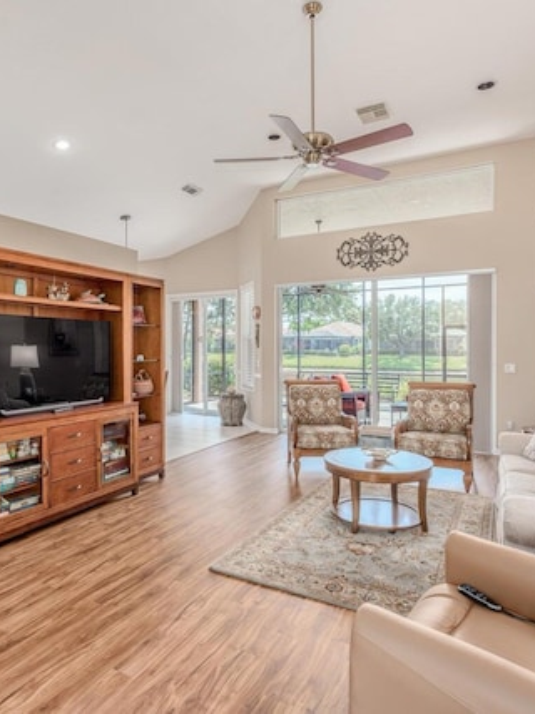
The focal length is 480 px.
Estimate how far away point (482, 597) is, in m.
1.653
